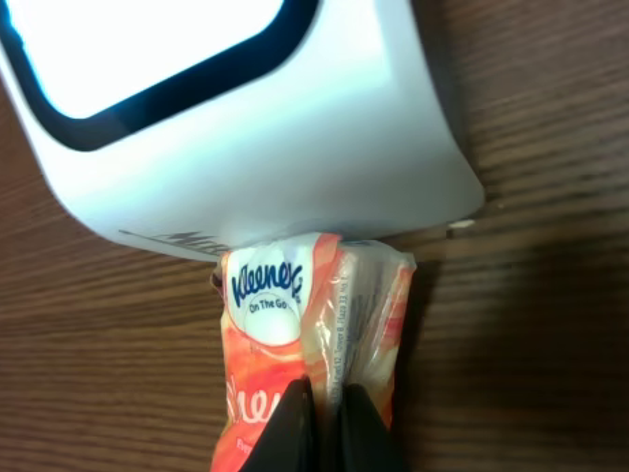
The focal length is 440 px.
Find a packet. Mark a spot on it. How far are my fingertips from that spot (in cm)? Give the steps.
Where the fingertips would meet: at (332, 406), depth ~ 9.5 cm
Packet: at (314, 288), depth ~ 9.1 cm
Ahead = object depth - fingertip depth = 9.1 - 9.5 = -0.4 cm
Right of the fingertips ~ -0.4 cm
Down from the fingertips ~ -2.6 cm
Total distance = sqrt(ahead**2 + right**2 + down**2) = sqrt((-0.4)**2 + (-0.4)**2 + (-2.6)**2) = 2.7 cm
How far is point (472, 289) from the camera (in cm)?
11.4
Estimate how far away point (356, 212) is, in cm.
9.9
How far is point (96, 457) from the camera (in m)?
0.178
